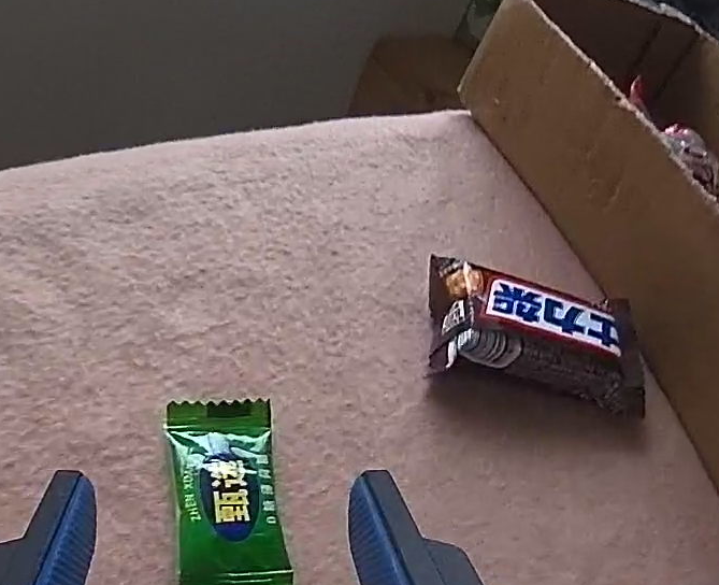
Operator: Can you estimate how far the cardboard box at (590, 161) is from the dark green candy at (224, 516)?
[1] 0.169 m [2] 0.240 m
Robot: 1
Operator: Does the cardboard box at (590, 161) appear deeper in the image than the chocolate bar at (537, 342)?
[1] Yes [2] No
Robot: 1
Operator: Guess how far pixel (665, 383) is from the lens.
[1] 0.134 m [2] 0.084 m [3] 0.215 m
Robot: 3
Operator: Does the gap between the lens and the dark green candy at (224, 516) exceed 0.1 m?
[1] Yes [2] No
Robot: 1
